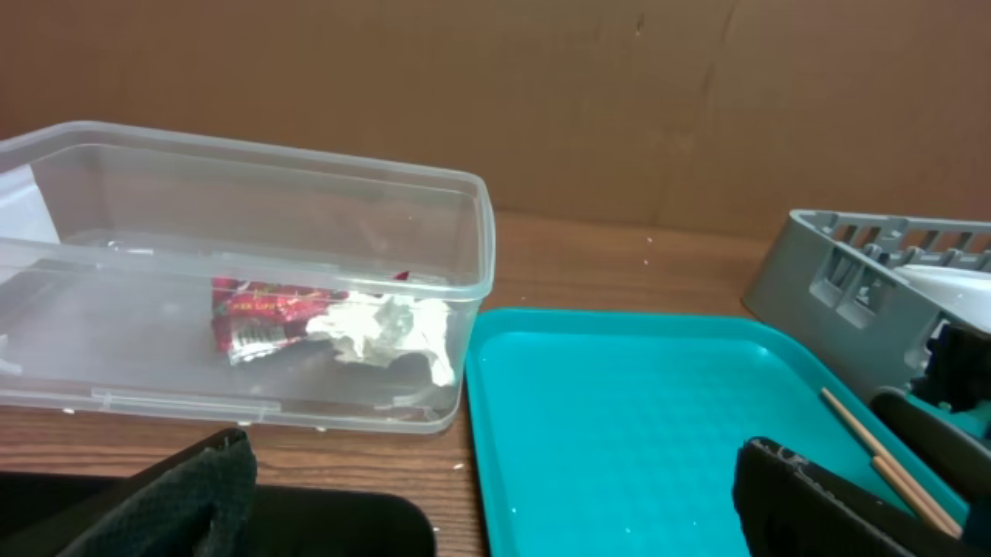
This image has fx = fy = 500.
Question: Along the approach direction, how far is the teal tray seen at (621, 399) past the fingertips (inches)?
Answer: about 8.5 inches

Question: How far do I need to slide sideways to line up with the teal tray (inches)?
Answer: right by 3.5 inches

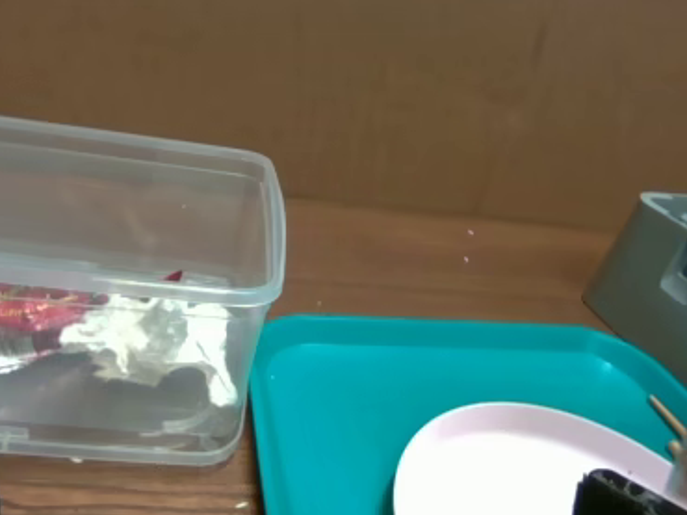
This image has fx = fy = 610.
Question: Along the approach direction, how far is the white dish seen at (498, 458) past the fingertips (inches)?
Answer: about 7.2 inches

Question: How far do I need to slide sideways to line up with the white dish (inches)?
Answer: right by 4.6 inches

